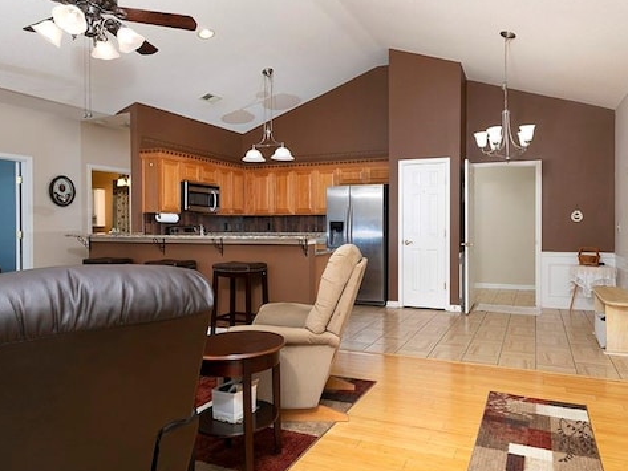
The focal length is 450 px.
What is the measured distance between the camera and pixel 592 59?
14.4 feet

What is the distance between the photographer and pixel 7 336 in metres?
1.02

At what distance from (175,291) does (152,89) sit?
536 cm

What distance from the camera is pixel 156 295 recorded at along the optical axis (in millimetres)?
1266

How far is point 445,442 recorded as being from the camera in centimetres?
245

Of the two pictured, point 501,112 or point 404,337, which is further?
point 501,112

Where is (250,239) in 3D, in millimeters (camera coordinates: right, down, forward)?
(-666, 39, 4812)

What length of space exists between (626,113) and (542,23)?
2.18 metres

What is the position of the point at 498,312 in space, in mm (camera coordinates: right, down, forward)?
(2472, 1026, 5982)

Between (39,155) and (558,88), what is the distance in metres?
6.94

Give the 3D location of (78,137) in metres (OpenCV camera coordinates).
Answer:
(-3.48, -1.47, 6.84)

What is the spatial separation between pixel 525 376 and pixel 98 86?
560cm

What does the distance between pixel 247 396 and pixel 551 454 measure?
5.17ft

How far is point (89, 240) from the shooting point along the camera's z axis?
5.90 m

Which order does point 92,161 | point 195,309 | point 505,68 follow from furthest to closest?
1. point 92,161
2. point 505,68
3. point 195,309

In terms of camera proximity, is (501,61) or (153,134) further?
(153,134)

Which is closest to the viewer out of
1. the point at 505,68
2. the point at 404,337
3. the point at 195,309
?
the point at 195,309

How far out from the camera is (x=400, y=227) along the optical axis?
20.7ft

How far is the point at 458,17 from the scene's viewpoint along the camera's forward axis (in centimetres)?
437

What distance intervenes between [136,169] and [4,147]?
61.1 inches

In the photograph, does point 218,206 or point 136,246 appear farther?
point 218,206

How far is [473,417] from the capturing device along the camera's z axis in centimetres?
274

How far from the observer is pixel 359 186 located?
21.4 ft
